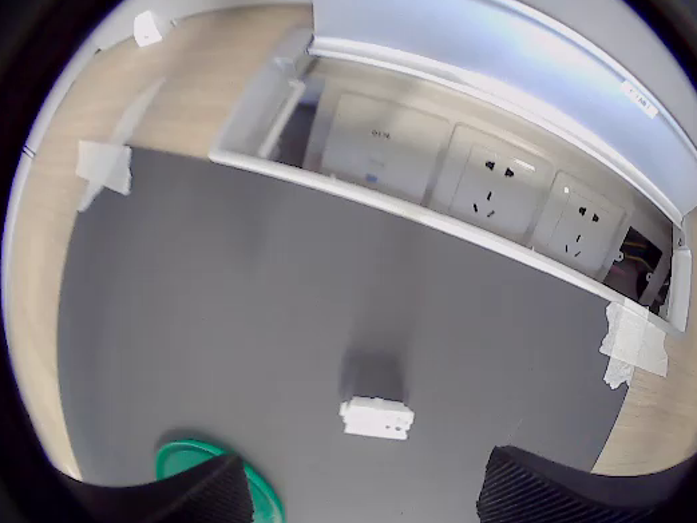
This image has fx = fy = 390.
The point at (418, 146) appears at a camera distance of 27.4 cm.
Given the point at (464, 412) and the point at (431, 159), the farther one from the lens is the point at (431, 159).
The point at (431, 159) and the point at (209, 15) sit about 24.4 cm from each other.
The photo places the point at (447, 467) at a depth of 15.0 cm.
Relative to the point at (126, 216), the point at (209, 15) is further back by 2.9 cm.
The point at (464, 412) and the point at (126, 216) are 21.2 cm apart.
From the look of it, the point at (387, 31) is 17.2 cm from the camera.
